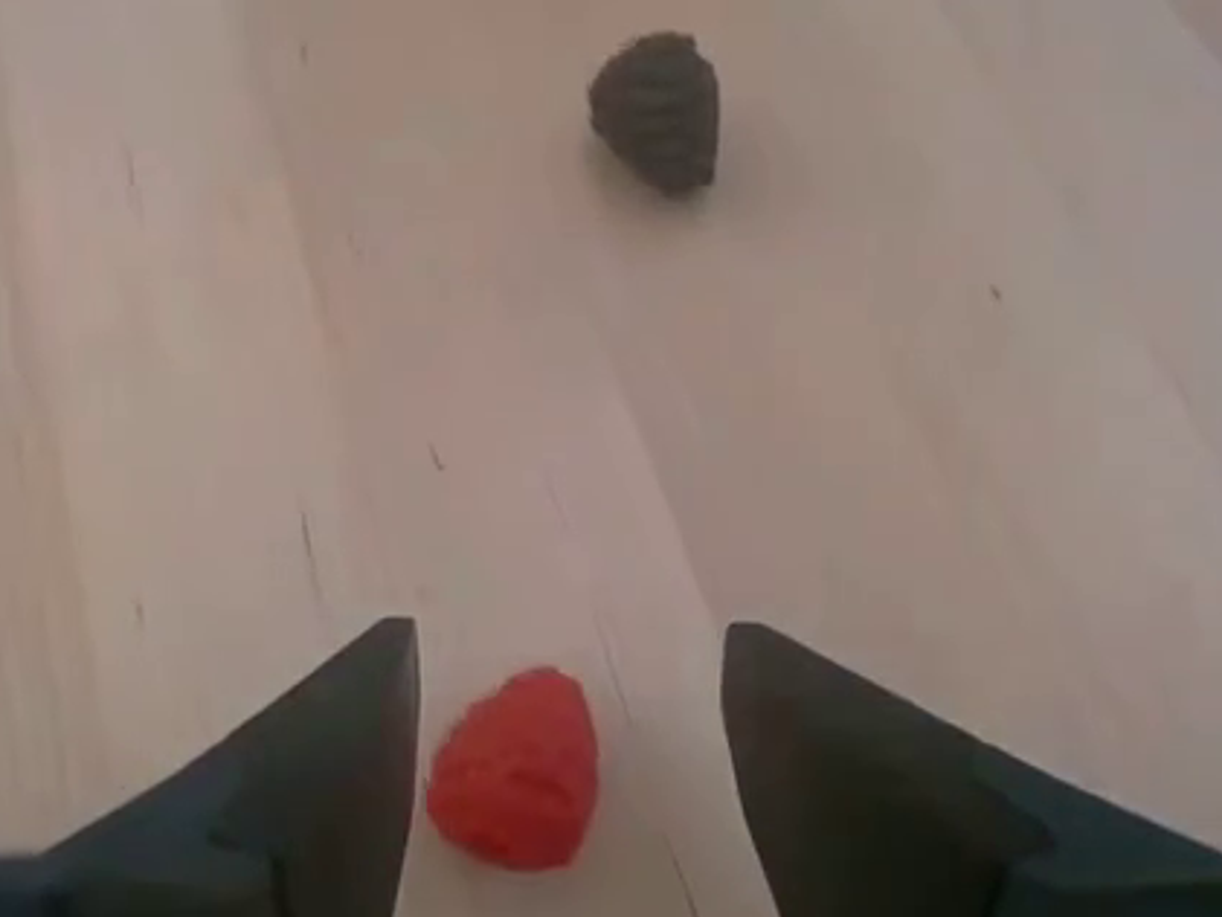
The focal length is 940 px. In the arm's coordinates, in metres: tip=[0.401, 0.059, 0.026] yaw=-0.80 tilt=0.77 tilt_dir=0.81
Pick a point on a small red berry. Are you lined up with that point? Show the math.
Small red berry: at (518, 770)
Where the gripper would land if lowered vertically: (577, 717)
Error right in the picture ≈ -0.008 m
Error up in the picture ≈ -0.007 m
Picture right, in the arm's axes = (cos(yaw), sin(yaw)) = (cos(-0.80), sin(-0.80)) = (0.697, -0.717)
Picture up, in the arm's axes = (-sin(yaw), cos(yaw)) = (0.717, 0.697)
Move = error right · picture right + error up · picture up = -0.008 · (0.697, -0.717) + (-0.007) · (0.717, 0.697) = (-0.011, 0.001) m
New position = tip + move = (0.401, 0.059) + (-0.011, 0.001) = (0.390, 0.060) m
Distance to move = √((-0.011)² + 0.001²) = 0.011 m
Lined up (within 0.02 m)? 0.011 < 0.02, so yes
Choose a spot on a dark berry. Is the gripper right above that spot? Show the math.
Dark berry: at (657, 108)
Where the gripper would land if lowered vertically: (577, 717)
Error right in the picture ≈ 0.017 m
Error up in the picture ≈ 0.106 m
Picture right, in the arm's axes = (cos(yaw), sin(yaw)) = (cos(-0.80), sin(-0.80)) = (0.697, -0.717)
Picture up, in the arm's axes = (-sin(yaw), cos(yaw)) = (0.717, 0.697)
Move = error right · picture right + error up · picture up = 0.017 · (0.697, -0.717) + 0.106 · (0.717, 0.697) = (0.088, 0.062) m
New position = tip + move = (0.401, 0.059) + (0.088, 0.062) = (0.489, 0.121) m
Distance to move = √(0.088² + 0.062²) = 0.108 m
Lined up (within 0.02 m)? 0.108 ≥ 0.02, so no
